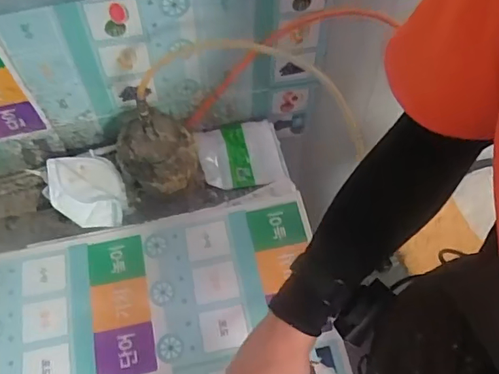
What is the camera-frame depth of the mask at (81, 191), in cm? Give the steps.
Edge pixels: (45, 191), (126, 191)
Actual size parallel to the image plane: about 13.2 cm
Apparent size = 126 - 45 = 81 px
Focal length: about 500 px
Depth = focal length * actual size / apparent size = 500 * 13.2 / 81 = 81.5 cm
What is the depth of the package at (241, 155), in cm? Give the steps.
Edge pixels: (201, 167), (280, 147)
Actual size parallel to the image plane: about 14.3 cm
Apparent size = sqrt((280 - 201)^2 + (167 - 147)^2) = 81 px
Depth = focal length * actual size / apparent size = 500 * 14.3 / 81 = 88.3 cm
